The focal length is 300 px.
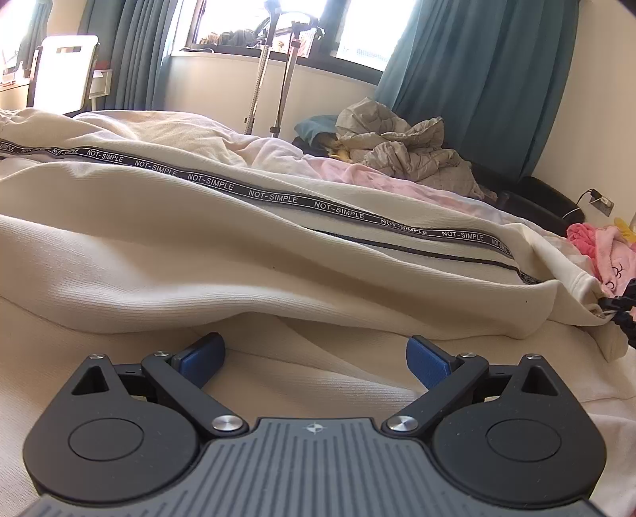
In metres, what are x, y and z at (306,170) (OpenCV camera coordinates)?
(-0.011, -0.129, 0.387)

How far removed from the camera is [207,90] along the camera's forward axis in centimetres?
135.8

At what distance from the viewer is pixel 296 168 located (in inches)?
14.72

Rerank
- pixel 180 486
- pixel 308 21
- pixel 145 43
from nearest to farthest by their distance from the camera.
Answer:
pixel 180 486 < pixel 308 21 < pixel 145 43

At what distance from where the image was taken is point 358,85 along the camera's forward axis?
4.613ft

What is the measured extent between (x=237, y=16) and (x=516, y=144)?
6.359 ft

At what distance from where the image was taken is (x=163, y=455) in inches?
1.81

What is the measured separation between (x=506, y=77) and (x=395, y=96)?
0.804 meters

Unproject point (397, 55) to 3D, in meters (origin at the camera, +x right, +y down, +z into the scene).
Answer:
(0.429, -1.085, 1.218)

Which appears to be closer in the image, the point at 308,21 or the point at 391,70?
the point at 308,21

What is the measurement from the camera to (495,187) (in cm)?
163.0

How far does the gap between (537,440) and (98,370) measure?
0.408ft

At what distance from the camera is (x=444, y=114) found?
1418 mm

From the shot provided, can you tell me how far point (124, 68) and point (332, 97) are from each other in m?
1.210

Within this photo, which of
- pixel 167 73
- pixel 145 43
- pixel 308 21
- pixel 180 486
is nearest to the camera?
pixel 180 486

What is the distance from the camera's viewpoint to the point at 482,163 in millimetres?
1592

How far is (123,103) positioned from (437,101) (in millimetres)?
1790

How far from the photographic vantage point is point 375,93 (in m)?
1.358

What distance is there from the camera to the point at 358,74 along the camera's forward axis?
1.412 metres

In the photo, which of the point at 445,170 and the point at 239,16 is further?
the point at 239,16

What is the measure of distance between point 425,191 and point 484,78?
1.407m

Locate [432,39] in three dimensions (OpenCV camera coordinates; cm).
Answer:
(63.2, -120.8, 115.5)

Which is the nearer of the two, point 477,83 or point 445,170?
point 445,170
